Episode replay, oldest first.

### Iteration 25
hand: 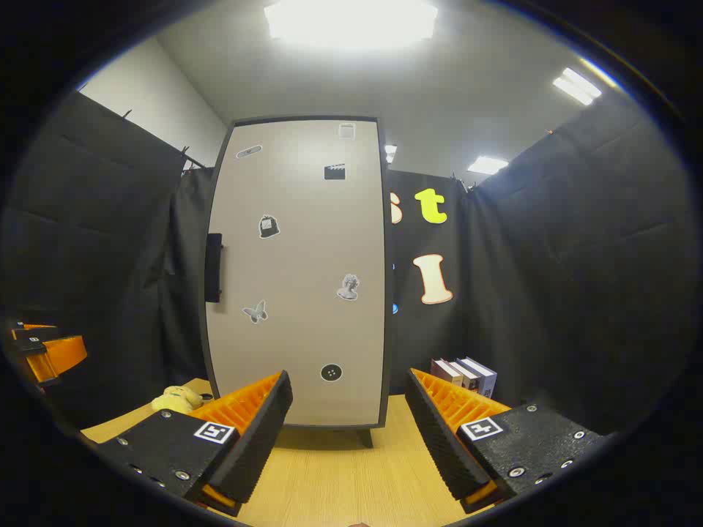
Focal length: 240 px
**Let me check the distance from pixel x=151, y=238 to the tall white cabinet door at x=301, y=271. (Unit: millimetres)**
Approximately 1121 mm.

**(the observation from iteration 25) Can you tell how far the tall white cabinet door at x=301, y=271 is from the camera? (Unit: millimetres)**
Estimated at 423 mm.


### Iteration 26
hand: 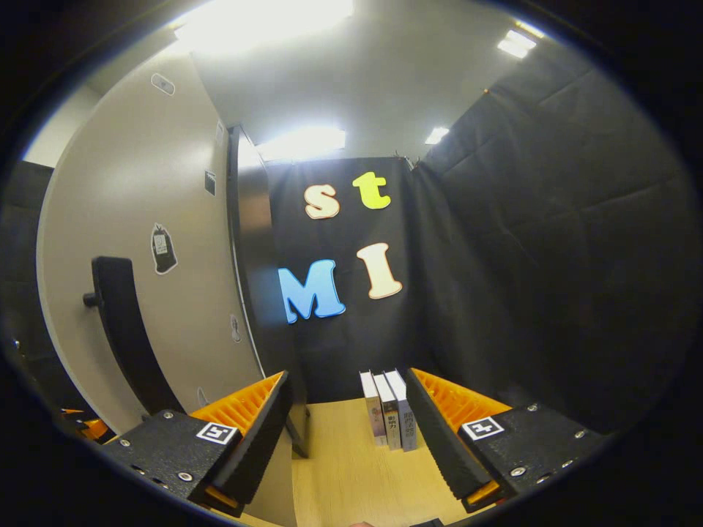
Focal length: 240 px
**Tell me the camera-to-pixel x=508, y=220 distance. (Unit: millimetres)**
Its depth is about 602 mm.

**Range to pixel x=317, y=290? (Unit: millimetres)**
Roughly 1012 mm from the viewpoint.

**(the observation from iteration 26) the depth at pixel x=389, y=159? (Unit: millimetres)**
Somewhere near 1282 mm.

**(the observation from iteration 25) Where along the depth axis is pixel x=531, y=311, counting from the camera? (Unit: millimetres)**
Depth: 691 mm.

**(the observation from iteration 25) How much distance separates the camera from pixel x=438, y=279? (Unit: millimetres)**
About 1180 mm.

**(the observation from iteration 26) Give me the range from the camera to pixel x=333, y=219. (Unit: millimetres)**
About 1118 mm from the camera.

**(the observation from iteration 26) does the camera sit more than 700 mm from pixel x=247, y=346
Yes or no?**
No

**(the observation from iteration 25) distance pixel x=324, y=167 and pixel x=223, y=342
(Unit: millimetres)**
Estimated: 451 mm.

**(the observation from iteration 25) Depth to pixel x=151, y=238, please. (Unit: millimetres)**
923 mm or so.

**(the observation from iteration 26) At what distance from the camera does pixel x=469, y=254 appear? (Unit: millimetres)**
811 mm, roughly.

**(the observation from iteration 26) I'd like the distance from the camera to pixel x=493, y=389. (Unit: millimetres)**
Roughly 600 mm from the viewpoint.

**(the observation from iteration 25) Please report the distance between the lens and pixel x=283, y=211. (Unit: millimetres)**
I'd say 431 mm.

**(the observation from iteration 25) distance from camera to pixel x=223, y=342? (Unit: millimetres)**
The depth is 394 mm.

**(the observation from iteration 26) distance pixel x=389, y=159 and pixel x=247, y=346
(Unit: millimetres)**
I'd say 1351 mm.

